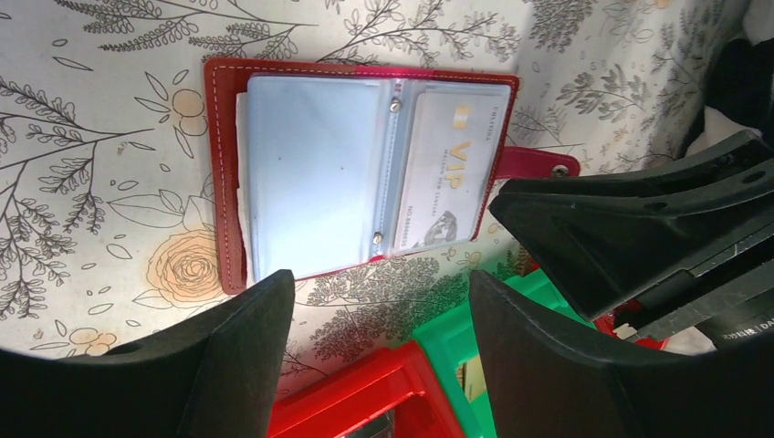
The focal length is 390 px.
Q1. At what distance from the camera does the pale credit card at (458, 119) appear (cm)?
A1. 19.9

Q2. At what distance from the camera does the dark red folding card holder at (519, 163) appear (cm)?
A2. 24.9

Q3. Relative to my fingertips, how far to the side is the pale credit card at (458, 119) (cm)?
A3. right: 3.7

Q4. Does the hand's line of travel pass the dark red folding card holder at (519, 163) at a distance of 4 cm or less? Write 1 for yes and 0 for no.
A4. 0

